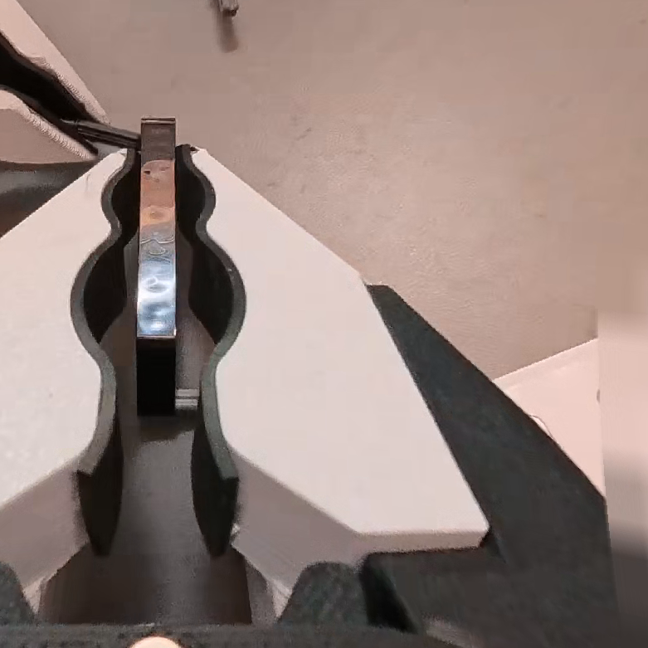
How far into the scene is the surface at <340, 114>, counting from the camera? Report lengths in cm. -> Around 16.9 centimetres
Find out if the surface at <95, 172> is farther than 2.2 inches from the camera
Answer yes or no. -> Yes
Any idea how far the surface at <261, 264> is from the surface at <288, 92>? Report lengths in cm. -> Around 8.8 centimetres
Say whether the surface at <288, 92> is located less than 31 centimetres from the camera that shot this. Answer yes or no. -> Yes
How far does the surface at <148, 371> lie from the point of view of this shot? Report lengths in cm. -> Around 12.7 centimetres
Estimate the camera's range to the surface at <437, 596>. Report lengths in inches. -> Around 2.7 inches
